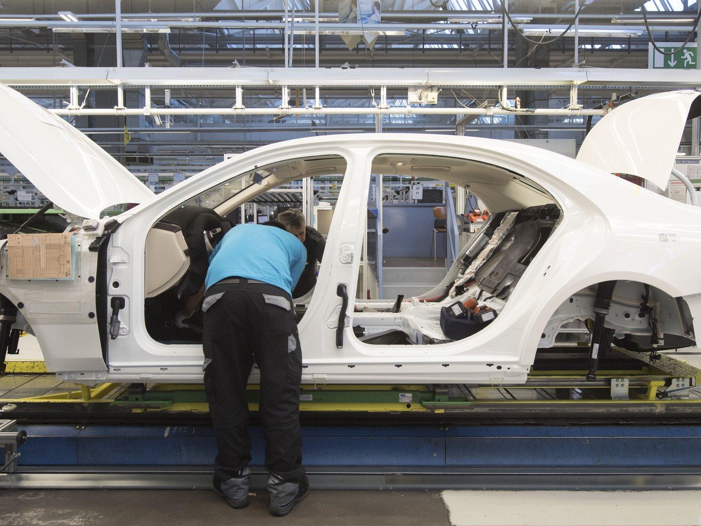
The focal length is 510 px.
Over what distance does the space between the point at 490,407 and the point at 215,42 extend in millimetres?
10705

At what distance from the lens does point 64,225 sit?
11.2 ft

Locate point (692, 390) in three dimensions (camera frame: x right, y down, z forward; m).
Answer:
(2.25, 0.84, 3.37)

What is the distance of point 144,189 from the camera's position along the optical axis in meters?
3.27

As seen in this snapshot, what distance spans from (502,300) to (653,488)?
125 cm

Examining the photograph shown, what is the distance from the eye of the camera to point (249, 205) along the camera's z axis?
817 centimetres

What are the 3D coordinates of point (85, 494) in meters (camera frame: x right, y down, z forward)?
(-1.36, 1.19, 2.64)

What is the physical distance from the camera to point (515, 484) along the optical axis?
2.72 meters

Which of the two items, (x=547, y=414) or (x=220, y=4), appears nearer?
(x=547, y=414)

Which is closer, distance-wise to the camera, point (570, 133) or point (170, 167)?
point (170, 167)

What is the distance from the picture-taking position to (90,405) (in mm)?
2945

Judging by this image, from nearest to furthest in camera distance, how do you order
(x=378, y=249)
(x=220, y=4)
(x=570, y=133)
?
1. (x=378, y=249)
2. (x=220, y=4)
3. (x=570, y=133)

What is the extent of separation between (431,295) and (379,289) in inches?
89.4

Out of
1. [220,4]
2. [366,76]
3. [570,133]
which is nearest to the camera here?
[366,76]

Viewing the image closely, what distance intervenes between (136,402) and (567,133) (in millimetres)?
17031

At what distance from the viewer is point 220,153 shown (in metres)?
12.9

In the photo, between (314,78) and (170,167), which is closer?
(314,78)

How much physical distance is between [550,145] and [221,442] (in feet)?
20.2

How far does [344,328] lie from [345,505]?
34.1 inches

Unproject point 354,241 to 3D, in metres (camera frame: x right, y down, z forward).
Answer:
(0.02, -0.11, 2.58)

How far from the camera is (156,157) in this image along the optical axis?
12916mm

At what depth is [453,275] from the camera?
4.12 m

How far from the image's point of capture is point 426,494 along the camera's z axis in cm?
265
